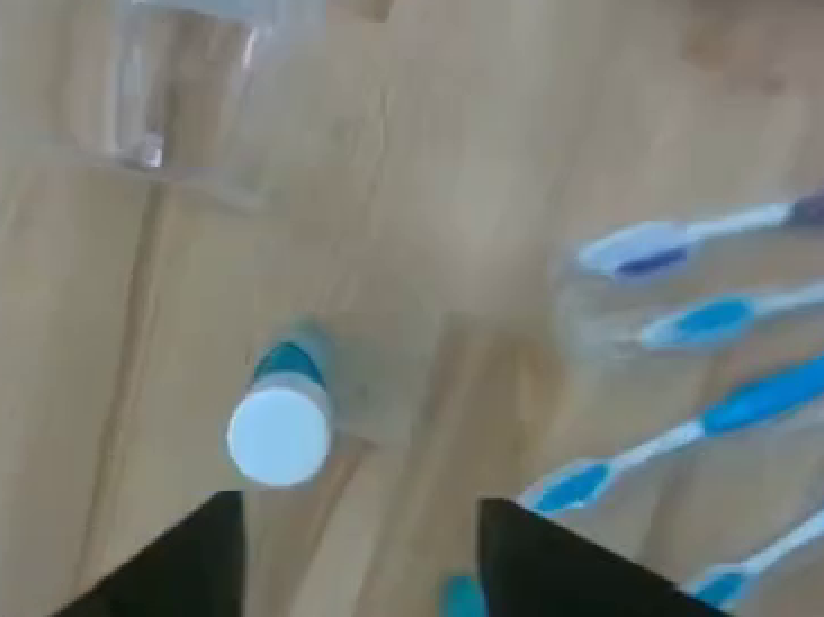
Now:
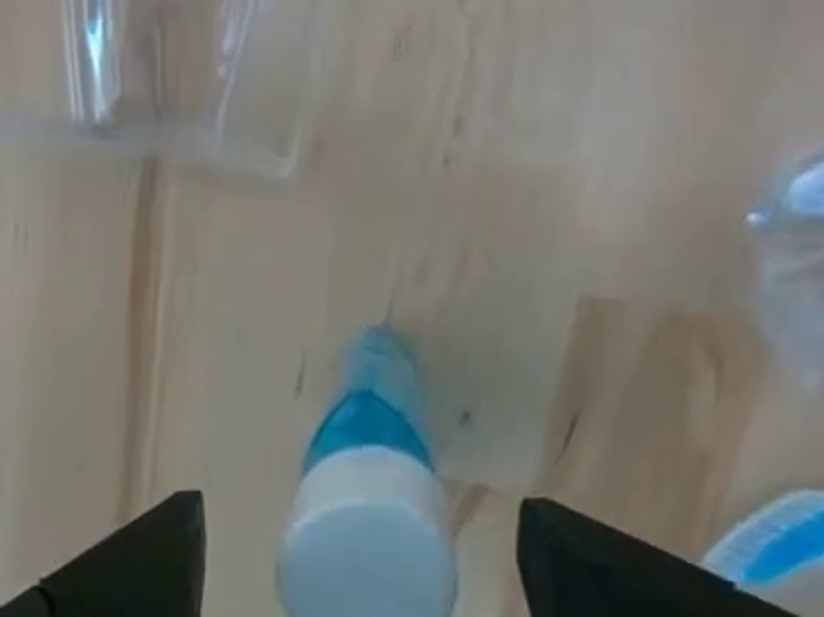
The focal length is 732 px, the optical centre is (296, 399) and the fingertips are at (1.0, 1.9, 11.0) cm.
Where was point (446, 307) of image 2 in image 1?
[356, 313]
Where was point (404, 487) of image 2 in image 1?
[308, 395]
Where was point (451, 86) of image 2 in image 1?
[370, 162]
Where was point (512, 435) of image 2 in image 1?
[394, 406]
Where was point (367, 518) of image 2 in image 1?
[285, 408]
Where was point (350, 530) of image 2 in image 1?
[275, 414]
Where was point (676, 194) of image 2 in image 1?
[511, 252]
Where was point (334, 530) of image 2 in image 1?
[266, 414]
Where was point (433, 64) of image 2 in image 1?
[360, 145]
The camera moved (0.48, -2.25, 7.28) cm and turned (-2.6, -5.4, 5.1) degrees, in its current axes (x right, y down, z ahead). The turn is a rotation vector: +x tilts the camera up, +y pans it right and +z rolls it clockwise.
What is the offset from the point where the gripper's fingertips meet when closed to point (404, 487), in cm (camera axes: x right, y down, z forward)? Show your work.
Match in image 1: (308, 395)
Lens distortion: small
Corrected for the turn = (308, 395) rotated by (2.6, 5.4, -5.1) degrees = (375, 358)
Shift in y = 358 - 487 = -129 px
Pixels from centre = 358 - 399 = -41 px
Depth = (focal length * move down - pixels from centre * move ahead) / shift = (732 * (-2.25) - (-41) * 7.28) / (-129) = (-1647 - (-298.48)) / (-129) = -1348.52 / (-129) = 10.5 cm
Right of the camera = (x - centre x) * depth / focal length = (404 - 296) * 10.5 / 732 = 1.5 cm
Down from the camera = (y - centre y) * depth / focal length = (487 - 399) * 10.5 / 732 = 1.3 cm
From the fingertips = (right, down, depth) - fingertips = (1.5, 1.3, 10.5) - (1.0, 1.9, 11.0) = (0.5, -0.6, -0.5) cm
Would the fingertips close on that exact spot? yes
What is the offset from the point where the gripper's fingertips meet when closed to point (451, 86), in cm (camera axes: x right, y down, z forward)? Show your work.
Match in image 1: (370, 162)
Lens distortion: small
Corrected for the turn = (370, 162) rotated by (2.6, 5.4, -5.1) degrees = (419, 112)
Shift in x = 419 - 451 = -32 px
Pixels from centre = 419 - 296 = 123 px
Depth = (focal length * move right - pixels from centre * move ahead) / shift = (732 * 0.48 - 123 * 7.28) / (-32) = (351.36 - 895.44) / (-32) = -544.08 / (-32) = 17.0 cm
Right of the camera = (x - centre x) * depth / focal length = (451 - 296) * 17.0 / 732 = 3.6 cm
Down from the camera = (y - centre y) * depth / focal length = (86 - 399) * 17.0 / 732 = -7.3 cm
From the fingertips = (right, down, depth) - fingertips = (3.6, -7.3, 17.0) - (1.0, 1.9, 11.0) = (2.6, -9.2, 6.0) cm
Would the fingertips close on that exact spot? no
